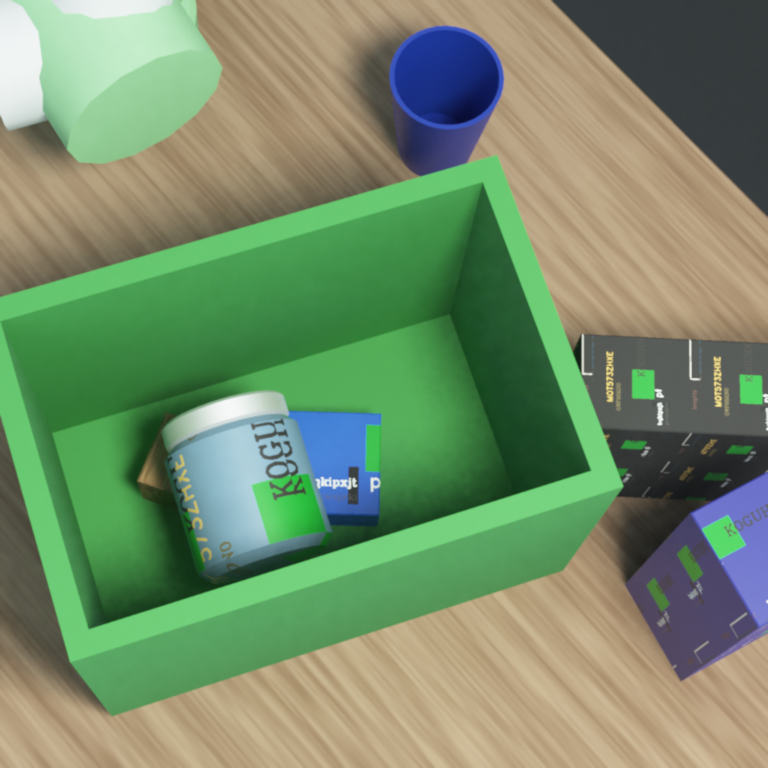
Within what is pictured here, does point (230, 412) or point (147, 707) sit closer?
point (230, 412)

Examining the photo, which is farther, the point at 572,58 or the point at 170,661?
the point at 572,58

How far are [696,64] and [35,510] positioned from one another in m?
0.964

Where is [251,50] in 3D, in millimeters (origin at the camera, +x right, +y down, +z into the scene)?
(-93, -234, 1254)

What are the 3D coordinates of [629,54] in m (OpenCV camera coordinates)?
(0.243, -0.326, 1.772)

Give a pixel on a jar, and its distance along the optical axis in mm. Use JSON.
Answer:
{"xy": [244, 487], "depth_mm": 1025}

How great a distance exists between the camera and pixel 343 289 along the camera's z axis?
1.083 m

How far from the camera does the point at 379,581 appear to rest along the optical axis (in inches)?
38.28

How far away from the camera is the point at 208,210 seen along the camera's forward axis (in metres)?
1.216

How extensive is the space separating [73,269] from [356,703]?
34.5cm

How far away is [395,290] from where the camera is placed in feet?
3.663

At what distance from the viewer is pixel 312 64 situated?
4.111 feet

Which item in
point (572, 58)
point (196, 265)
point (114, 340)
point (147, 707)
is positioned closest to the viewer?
point (196, 265)

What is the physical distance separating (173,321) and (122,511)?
166 millimetres

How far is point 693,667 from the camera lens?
1.091 meters

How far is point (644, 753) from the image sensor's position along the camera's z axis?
1120mm

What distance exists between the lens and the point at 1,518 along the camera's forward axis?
3.756 ft

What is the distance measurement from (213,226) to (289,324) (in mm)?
135
